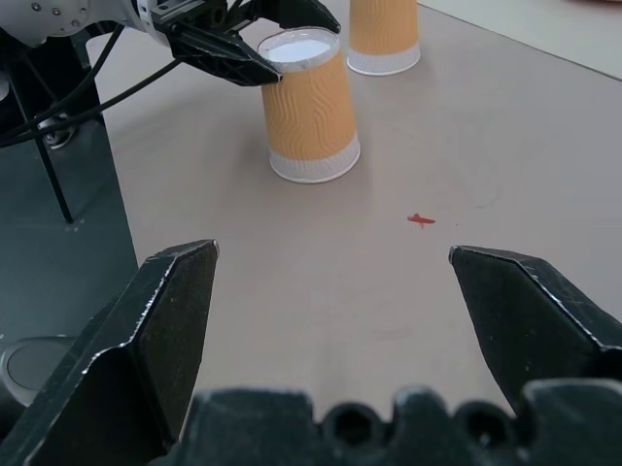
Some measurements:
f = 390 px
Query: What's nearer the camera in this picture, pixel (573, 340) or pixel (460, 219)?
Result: pixel (573, 340)
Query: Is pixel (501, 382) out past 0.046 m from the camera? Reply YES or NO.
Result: YES
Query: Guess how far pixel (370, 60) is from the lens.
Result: 0.363 m
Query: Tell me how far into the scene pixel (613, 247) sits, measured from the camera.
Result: 0.203 m
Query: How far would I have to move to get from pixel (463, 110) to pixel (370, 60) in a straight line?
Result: 0.106 m
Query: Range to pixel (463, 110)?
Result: 0.310 m
